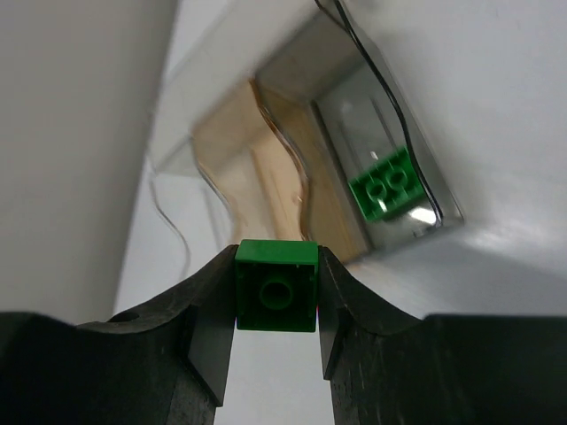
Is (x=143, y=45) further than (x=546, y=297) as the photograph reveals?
Yes

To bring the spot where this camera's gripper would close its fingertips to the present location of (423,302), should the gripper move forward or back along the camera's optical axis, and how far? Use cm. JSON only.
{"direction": "forward", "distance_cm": 8.4}

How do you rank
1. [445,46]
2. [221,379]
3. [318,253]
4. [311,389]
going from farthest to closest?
[311,389]
[445,46]
[318,253]
[221,379]

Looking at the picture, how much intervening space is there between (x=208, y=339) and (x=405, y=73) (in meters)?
0.233

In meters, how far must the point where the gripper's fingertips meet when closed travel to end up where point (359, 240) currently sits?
0.129

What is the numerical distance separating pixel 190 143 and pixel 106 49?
26.6cm

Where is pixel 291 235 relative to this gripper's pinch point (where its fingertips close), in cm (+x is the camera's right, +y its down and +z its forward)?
(0.6, 0.3, 15.9)

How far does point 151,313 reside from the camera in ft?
0.252

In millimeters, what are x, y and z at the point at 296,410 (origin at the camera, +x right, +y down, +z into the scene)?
(4, 171, 294)

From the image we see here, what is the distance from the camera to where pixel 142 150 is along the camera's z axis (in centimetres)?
52.5

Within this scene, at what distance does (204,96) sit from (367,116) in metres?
0.191

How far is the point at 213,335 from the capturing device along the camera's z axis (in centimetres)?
9.7

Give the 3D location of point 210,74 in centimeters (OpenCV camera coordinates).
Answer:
(-8.0, -13.4, 34.4)

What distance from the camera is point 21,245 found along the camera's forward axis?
45.6cm

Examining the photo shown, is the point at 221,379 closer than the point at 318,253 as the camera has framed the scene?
Yes

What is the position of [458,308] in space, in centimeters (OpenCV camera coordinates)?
(10.6, 6.3, 21.9)

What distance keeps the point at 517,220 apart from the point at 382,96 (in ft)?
0.415

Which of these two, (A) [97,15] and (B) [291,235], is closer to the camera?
(B) [291,235]

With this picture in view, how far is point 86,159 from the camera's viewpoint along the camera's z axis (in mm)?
480

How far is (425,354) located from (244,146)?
0.319m

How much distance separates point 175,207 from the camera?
0.426m

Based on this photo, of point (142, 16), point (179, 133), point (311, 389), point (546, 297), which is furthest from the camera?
point (142, 16)

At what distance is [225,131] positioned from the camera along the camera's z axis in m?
0.309

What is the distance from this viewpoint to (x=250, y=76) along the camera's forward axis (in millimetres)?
257

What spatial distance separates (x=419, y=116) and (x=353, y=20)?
103mm

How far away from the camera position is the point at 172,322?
0.070 m

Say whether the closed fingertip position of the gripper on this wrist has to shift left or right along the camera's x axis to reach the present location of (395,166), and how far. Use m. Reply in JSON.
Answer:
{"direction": "right", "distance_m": 0.074}
